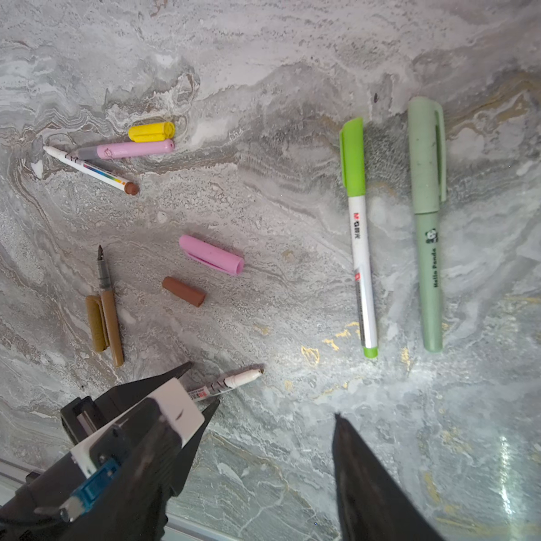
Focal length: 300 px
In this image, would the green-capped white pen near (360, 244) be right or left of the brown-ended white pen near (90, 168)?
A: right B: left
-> A
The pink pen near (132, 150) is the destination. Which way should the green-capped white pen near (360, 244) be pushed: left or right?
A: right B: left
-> B
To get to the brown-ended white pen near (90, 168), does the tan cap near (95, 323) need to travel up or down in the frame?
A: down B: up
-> B
